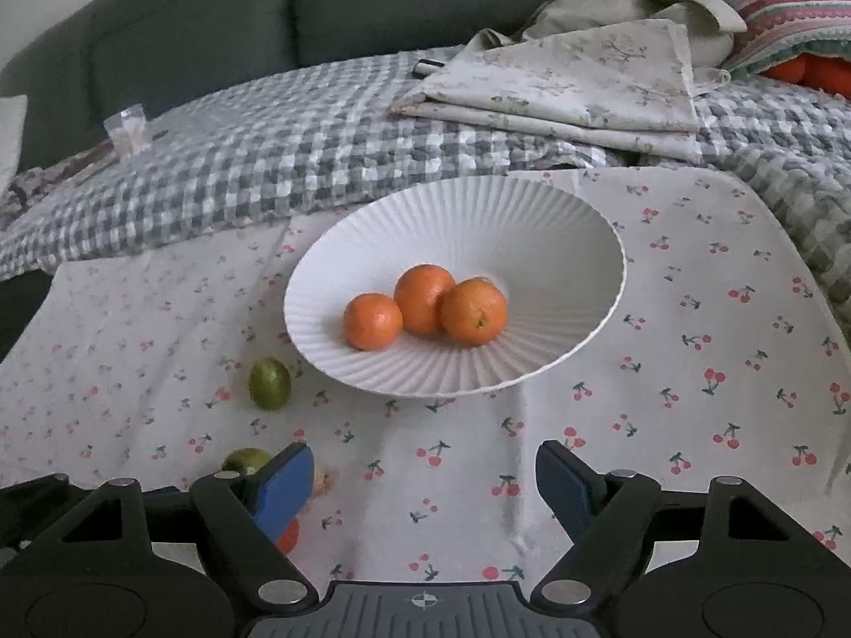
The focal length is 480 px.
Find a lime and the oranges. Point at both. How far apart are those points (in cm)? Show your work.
Lime: at (269, 382), depth ≈ 28.0 cm
Oranges: at (426, 307), depth ≈ 28.4 cm
Offset in the image plane ≈ 10.5 cm
Depth offset = 28.4 − 28.0 = 0.4 cm
Distance = √(offset in the image plane² + depth offset²) = √(10.5² + 0.4²) = 10.5 cm
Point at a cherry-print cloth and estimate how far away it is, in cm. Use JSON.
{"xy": [715, 340], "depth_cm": 24.8}
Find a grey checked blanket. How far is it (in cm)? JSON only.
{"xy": [295, 166], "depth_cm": 46.5}
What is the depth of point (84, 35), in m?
0.861
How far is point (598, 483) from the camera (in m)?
0.095
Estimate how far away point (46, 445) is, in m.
0.310
